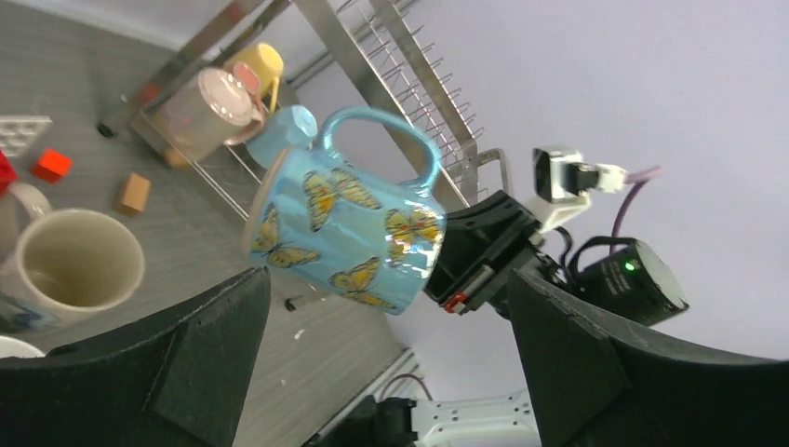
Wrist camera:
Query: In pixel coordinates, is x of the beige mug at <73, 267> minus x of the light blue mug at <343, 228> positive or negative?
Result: Negative.
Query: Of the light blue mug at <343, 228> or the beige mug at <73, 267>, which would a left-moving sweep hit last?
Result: The beige mug.
